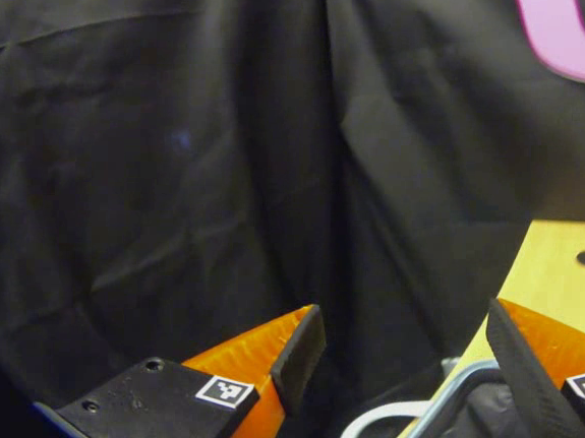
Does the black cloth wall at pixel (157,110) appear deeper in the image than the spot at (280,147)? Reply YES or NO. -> NO.
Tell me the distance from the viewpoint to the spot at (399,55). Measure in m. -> 0.550 m or so.
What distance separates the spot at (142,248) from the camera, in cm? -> 51.4 cm or so.
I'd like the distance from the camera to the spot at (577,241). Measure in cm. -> I'd estimate 41.3 cm.
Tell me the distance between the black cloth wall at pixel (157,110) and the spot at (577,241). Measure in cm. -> It comes to 78.3 cm.
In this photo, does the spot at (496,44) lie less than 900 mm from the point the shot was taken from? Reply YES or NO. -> YES.
